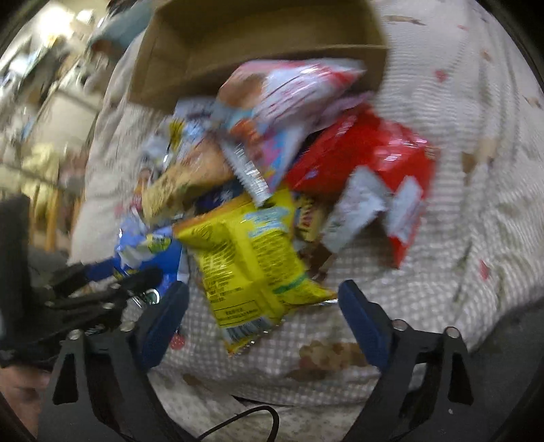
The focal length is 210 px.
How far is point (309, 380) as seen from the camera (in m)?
0.121

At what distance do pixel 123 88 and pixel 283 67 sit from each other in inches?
17.74

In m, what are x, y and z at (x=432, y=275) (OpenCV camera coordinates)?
(0.120, 0.035, 0.111)

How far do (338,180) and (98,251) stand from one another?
12.18 inches

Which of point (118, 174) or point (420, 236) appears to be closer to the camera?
point (420, 236)

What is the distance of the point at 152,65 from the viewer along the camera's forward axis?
0.588 feet

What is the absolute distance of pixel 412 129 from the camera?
0.431ft

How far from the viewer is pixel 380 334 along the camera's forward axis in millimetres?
63

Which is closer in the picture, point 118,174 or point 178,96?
point 178,96

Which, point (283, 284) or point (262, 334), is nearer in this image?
point (283, 284)

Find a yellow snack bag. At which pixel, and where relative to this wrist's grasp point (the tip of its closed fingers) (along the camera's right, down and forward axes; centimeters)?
[248, 258], offset (-1.0, -1.8, -1.4)

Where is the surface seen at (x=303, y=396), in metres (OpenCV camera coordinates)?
(0.030, 0.130, 0.118)

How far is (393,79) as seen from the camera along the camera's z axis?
146mm

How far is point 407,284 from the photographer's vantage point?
4.63 inches

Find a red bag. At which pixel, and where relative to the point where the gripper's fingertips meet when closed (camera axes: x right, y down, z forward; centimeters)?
[367,153], offset (5.7, -7.7, -2.6)

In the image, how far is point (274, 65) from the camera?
9.3cm

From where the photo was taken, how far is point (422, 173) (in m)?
0.097

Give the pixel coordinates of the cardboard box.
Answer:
(258, 41)

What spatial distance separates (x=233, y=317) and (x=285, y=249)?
0.054 meters

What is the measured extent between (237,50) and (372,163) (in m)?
0.244
